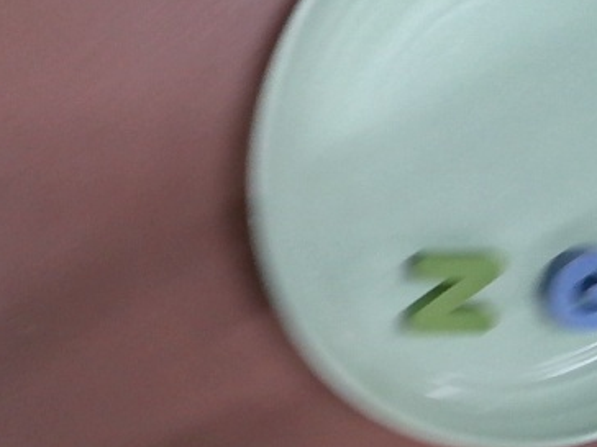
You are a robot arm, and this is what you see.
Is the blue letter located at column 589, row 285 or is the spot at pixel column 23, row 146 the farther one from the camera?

The blue letter located at column 589, row 285.

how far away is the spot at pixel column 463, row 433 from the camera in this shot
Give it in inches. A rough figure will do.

About 9 in.

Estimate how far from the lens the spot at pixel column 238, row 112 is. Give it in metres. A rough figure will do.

About 0.21 m.

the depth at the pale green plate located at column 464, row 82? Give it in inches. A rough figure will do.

About 9 in.

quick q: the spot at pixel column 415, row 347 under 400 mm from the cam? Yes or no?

Yes.

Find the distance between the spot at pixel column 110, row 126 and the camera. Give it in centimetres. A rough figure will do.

About 21 cm.

